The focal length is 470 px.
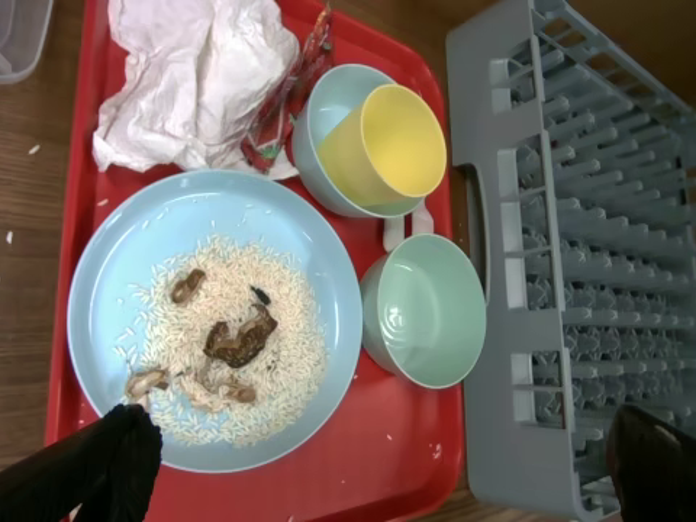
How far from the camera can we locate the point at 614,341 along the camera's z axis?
519mm

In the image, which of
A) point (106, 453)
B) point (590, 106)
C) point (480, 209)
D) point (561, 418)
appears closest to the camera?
point (106, 453)

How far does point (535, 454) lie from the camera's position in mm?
363

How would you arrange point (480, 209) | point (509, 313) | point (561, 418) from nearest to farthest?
1. point (561, 418)
2. point (509, 313)
3. point (480, 209)

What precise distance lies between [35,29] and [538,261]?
0.381 metres

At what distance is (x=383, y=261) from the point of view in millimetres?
350

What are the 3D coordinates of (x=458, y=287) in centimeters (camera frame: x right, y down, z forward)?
(9.6, 2.3, 40.0)

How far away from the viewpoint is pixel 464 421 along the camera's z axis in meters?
0.421

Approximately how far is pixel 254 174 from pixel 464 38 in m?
0.305

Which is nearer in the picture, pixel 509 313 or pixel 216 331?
pixel 216 331

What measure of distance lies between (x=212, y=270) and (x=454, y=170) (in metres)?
0.277

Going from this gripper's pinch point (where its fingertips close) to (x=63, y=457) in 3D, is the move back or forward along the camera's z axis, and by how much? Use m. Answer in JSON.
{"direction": "back", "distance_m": 0.022}

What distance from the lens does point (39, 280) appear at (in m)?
0.263

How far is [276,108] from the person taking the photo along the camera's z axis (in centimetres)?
33.7

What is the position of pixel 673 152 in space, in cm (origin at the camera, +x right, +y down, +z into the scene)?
(52.1, -17.3, 71.0)

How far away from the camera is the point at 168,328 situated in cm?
28.5

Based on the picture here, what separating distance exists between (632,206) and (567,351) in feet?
1.174

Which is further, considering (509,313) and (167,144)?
(509,313)

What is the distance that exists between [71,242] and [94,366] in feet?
0.219

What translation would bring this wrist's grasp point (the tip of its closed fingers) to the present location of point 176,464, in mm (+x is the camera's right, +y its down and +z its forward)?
(-100, 78, 169)

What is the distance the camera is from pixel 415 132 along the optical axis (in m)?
0.332

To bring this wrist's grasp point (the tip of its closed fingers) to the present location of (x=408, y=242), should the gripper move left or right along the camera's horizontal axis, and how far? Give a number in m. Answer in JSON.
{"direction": "right", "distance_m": 0.040}

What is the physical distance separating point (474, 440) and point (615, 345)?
0.229 m

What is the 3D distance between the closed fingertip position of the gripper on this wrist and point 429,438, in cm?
32.6

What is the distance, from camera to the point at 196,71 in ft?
0.981

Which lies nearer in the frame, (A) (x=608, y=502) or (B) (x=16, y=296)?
(B) (x=16, y=296)

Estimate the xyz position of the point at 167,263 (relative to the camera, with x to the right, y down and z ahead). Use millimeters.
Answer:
(-108, 1, 292)
